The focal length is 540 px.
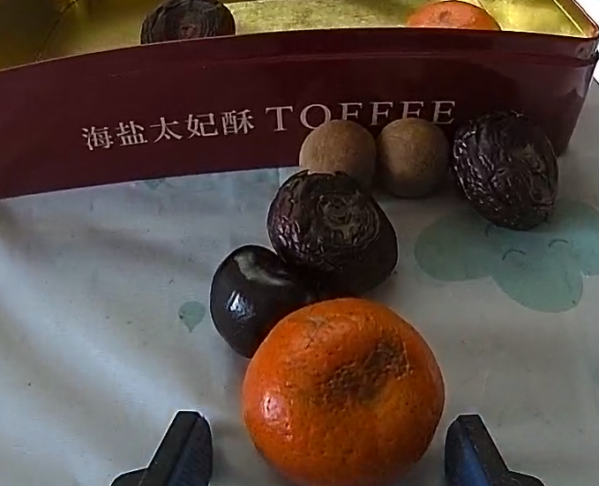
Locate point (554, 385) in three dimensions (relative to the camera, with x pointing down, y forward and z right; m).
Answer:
(0.037, 0.128, 0.067)

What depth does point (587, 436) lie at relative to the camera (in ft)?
0.387

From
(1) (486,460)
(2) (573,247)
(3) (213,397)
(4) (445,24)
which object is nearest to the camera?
(1) (486,460)

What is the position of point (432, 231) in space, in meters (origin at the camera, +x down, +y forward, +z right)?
(-0.004, 0.163, 0.041)

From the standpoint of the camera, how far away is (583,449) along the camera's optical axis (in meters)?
0.116

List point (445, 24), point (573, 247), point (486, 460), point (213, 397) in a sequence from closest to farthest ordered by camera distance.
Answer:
point (486, 460)
point (213, 397)
point (573, 247)
point (445, 24)

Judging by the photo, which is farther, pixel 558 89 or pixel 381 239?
pixel 558 89

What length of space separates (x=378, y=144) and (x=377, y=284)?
45mm

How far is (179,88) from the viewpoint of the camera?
0.509 feet

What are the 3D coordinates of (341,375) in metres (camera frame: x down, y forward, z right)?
(0.025, 0.098, 0.008)

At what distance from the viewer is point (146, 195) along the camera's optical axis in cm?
17.6

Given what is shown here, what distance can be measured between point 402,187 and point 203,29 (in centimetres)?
10.7

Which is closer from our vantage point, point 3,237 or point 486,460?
point 486,460

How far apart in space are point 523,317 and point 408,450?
64 mm

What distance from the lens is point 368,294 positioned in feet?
0.490

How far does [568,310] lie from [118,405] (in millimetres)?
127

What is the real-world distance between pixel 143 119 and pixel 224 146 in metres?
0.028

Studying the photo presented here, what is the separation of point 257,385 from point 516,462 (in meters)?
0.067

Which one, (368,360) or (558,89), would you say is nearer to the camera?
(368,360)

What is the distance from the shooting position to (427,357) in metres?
0.105

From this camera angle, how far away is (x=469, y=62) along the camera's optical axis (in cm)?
15.3

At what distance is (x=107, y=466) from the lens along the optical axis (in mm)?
118

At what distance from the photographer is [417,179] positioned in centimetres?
16.0
